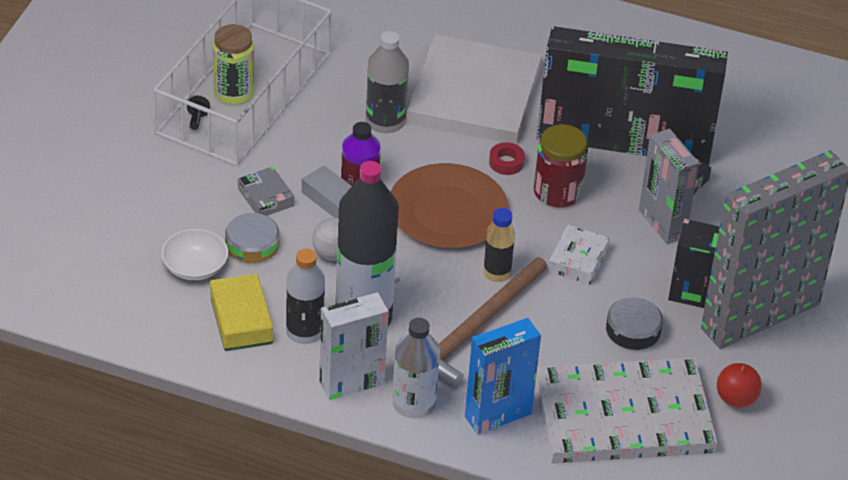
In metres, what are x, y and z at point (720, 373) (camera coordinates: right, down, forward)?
(0.440, 0.198, 3.693)

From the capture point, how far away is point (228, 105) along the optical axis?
4118 millimetres

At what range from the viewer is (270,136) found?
4.071m

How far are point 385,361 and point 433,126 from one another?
571 millimetres

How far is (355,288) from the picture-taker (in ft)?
12.139

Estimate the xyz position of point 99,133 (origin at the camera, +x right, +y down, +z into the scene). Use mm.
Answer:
(-529, -174, 4056)

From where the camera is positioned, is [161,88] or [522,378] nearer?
[522,378]

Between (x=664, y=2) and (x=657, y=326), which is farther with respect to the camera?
(x=664, y=2)

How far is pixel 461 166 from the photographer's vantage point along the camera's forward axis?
13.192ft

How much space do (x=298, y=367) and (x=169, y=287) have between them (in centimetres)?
25.6

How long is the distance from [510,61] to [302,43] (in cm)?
36.1

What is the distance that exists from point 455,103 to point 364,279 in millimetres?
529

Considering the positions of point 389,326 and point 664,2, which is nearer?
point 389,326

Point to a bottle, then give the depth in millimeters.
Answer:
(499,246), 3808 millimeters

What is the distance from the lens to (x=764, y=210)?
359.8cm

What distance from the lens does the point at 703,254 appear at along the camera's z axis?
3.766 m

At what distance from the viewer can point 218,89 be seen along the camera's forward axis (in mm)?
4103

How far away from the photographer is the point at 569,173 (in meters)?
3.927
